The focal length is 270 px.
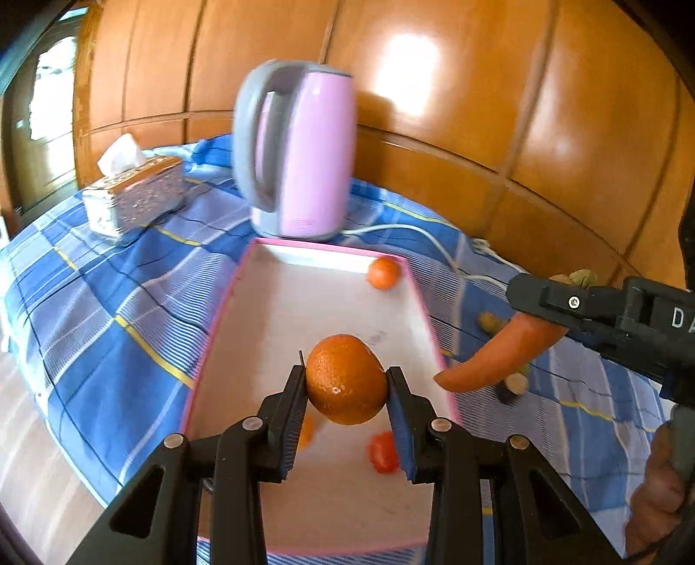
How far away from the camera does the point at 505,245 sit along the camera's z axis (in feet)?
1.541

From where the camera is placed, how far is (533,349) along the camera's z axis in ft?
0.347

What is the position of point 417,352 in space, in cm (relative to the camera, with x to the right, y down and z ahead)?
(7.0, 4.8, 24.7)

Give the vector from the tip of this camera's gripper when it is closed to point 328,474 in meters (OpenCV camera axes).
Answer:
(-0.011, 0.081, 0.024)

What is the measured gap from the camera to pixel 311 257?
313 millimetres

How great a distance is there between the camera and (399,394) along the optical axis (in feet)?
0.312

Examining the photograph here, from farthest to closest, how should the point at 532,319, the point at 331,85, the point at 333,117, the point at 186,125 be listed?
1. the point at 186,125
2. the point at 333,117
3. the point at 331,85
4. the point at 532,319

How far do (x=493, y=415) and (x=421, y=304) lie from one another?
0.137m

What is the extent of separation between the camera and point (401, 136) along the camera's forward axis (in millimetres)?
415

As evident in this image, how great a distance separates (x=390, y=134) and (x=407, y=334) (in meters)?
0.378

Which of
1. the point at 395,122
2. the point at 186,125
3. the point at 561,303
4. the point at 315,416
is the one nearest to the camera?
the point at 561,303

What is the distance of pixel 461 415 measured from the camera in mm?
210

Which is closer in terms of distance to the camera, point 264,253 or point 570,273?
point 264,253

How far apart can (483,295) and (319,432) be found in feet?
0.945

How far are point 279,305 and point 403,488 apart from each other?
201 millimetres

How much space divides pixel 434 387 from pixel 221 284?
239mm

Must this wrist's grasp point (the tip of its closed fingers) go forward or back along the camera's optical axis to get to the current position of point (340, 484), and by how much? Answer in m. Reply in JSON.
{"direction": "forward", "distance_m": 0.019}

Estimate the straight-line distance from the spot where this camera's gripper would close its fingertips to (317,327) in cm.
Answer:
12.5

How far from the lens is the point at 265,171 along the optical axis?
27.7 cm

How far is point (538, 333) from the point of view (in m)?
0.102

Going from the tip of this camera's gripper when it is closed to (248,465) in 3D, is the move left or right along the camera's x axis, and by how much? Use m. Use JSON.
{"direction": "left", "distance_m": 0.026}

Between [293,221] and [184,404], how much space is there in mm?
250

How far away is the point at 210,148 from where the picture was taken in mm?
506

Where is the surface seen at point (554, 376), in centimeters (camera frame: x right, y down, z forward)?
(28.8, 10.1, 27.4)

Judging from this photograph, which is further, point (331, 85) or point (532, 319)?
point (331, 85)

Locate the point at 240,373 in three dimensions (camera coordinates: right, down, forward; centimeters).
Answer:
(-8.3, 5.6, 19.6)

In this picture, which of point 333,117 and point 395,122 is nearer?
point 333,117
